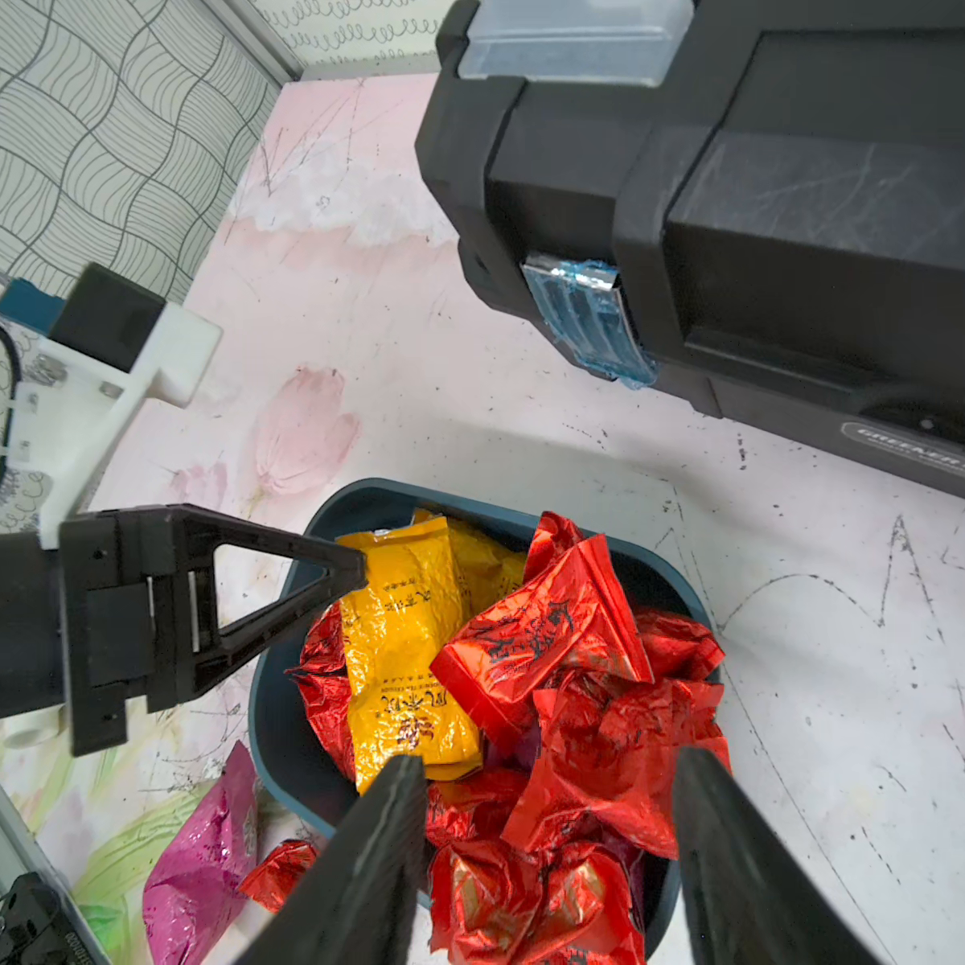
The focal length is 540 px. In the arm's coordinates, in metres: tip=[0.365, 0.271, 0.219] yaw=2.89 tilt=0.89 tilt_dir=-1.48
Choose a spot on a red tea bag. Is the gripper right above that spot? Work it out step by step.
Red tea bag: pixel (564, 625)
Spot straight below the gripper: (665, 737)
Error right in the image: about -0.037 m
Error up in the image: about 0.037 m
Image right, in the arm's axes = (cos(yaw), sin(yaw)) = (cos(2.89), sin(2.89)) = (-0.969, 0.249)
Image up, in the arm's axes = (-sin(yaw), cos(yaw)) = (-0.249, -0.969)
Move = error right * image right + error up * image up = -0.037 * (-0.969, 0.249) + 0.037 * (-0.249, -0.969) = (0.027, -0.045) m
New position = tip + move = (0.365, 0.271) + (0.027, -0.045) = (0.392, 0.226) m
Distance to move = sqrt(0.027^2 + (-0.045)^2) = 0.052 m
Lined up (within 0.02 m)? 0.052 >= 0.02, so no
